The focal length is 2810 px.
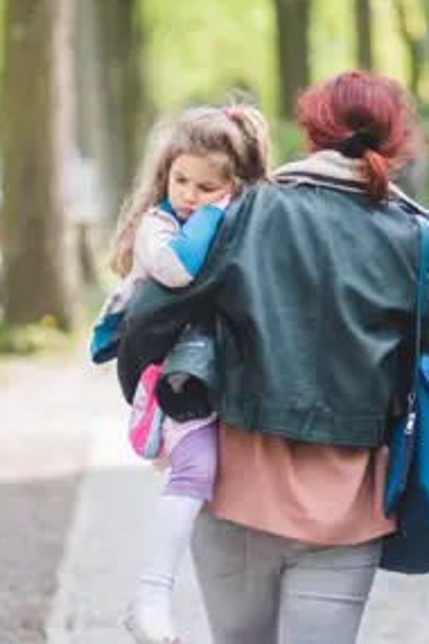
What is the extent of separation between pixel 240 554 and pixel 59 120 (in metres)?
17.3

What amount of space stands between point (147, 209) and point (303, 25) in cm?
3658

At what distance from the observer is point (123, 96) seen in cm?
3689

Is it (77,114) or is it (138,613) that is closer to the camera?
(138,613)

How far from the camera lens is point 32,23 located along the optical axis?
2210 centimetres

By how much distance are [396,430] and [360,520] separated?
7.5 inches

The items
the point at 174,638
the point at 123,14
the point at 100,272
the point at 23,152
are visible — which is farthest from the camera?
the point at 123,14

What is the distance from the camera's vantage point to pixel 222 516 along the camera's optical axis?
5.45 m

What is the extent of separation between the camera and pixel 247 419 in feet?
17.6

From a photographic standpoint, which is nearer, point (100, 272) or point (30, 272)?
point (30, 272)

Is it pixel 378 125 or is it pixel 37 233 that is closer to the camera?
pixel 378 125

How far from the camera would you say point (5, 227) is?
22.9 m

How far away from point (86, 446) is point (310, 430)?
11.2 metres

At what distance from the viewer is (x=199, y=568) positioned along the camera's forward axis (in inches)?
221

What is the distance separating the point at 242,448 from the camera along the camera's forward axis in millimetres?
5458

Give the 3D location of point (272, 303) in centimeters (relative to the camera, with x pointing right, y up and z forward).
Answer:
(11, 3, 539)

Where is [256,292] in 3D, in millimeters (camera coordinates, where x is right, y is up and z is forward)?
(80, 56, 5375)

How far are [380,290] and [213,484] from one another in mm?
498

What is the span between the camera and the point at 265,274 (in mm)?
5386

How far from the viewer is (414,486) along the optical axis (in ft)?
17.9

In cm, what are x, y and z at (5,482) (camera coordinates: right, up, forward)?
(-110, -85, 1484)

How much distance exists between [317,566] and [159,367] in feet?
1.65

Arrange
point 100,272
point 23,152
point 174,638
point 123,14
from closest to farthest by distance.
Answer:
point 174,638, point 23,152, point 100,272, point 123,14
